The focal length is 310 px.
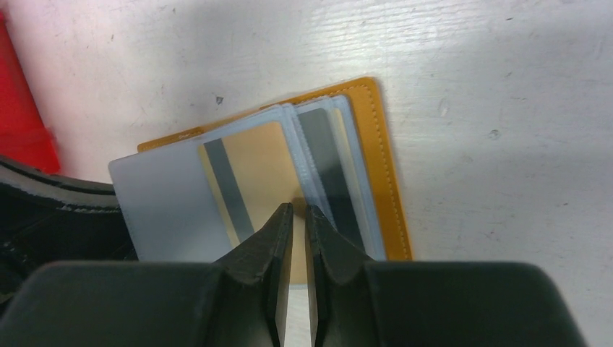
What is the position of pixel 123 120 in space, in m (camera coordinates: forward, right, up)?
(0.209, -0.121, 0.035)

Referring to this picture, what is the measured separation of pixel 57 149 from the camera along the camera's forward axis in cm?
25.4

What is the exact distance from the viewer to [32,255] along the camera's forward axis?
105 mm

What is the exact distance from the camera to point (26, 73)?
240 millimetres

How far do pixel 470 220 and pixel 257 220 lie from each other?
101mm

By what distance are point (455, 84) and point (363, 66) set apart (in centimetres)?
3.7

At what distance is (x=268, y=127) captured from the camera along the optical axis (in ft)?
0.484

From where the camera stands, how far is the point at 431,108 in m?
0.127

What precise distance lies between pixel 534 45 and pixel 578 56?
0.044 ft

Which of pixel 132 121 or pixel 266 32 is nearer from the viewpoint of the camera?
pixel 266 32

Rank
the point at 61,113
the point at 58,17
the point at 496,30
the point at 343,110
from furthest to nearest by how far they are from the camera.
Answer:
the point at 61,113
the point at 58,17
the point at 343,110
the point at 496,30

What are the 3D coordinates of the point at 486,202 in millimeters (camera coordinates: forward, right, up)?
(129, 75, -12)

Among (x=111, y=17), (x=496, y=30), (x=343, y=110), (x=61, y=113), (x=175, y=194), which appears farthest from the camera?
(x=61, y=113)

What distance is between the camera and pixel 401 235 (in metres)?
0.146

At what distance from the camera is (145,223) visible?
15.9 cm

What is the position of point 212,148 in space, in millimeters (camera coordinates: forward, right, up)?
(159, -46, 12)

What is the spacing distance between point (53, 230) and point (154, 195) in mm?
49

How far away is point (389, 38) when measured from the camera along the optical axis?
0.412ft

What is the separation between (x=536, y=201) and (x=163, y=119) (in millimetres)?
196

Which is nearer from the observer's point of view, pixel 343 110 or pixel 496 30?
pixel 496 30

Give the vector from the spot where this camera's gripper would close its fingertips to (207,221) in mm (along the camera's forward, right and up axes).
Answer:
(18, -49, -8)

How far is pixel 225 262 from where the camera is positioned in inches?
3.14

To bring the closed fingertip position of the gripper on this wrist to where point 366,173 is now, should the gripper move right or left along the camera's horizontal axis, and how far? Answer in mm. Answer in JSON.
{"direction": "right", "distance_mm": 31}

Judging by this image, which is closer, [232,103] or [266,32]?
[266,32]

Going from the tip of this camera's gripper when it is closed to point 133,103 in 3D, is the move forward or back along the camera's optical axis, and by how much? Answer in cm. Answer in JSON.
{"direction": "forward", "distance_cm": 5.1}

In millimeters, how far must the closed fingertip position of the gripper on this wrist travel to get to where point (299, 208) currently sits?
5

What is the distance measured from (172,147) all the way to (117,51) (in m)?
0.086
